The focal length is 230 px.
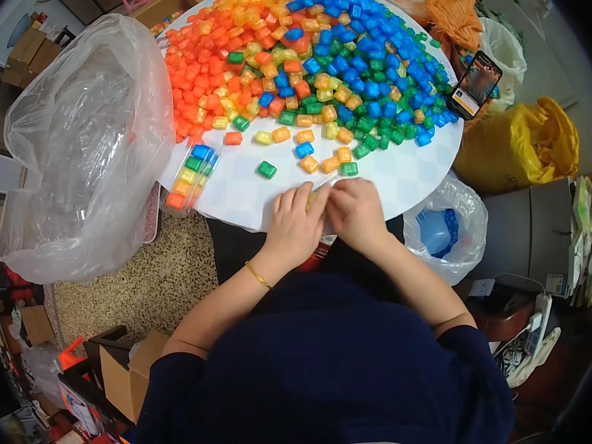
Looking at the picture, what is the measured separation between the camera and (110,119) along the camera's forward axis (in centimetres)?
37.3

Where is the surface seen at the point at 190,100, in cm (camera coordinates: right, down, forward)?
(-18.4, -21.5, 32.7)

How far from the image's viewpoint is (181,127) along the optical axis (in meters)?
0.35

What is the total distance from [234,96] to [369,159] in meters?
0.27

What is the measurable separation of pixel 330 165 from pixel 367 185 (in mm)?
77

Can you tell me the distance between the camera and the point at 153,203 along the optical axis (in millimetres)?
461

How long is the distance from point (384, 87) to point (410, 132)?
0.10m

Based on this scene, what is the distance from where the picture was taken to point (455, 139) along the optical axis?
39.6 cm

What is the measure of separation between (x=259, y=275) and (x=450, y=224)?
0.88 meters

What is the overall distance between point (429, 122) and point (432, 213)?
513 mm

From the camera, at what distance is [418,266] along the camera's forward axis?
0.963 ft

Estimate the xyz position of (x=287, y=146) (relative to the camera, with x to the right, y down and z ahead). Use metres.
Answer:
(-0.014, -0.131, 0.379)

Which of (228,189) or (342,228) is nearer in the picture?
(342,228)

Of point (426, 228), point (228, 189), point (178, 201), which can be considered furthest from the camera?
point (426, 228)

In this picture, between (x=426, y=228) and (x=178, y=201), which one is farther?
(x=426, y=228)

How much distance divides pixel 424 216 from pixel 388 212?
500 mm

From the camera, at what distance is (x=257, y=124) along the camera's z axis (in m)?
0.38

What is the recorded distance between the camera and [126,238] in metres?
0.41

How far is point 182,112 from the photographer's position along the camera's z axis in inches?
13.29

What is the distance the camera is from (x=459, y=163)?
89.2 cm

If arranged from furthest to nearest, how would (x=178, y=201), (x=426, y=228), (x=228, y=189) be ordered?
(x=426, y=228)
(x=228, y=189)
(x=178, y=201)

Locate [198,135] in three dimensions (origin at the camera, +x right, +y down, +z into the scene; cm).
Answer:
(-17.6, -15.7, 36.5)
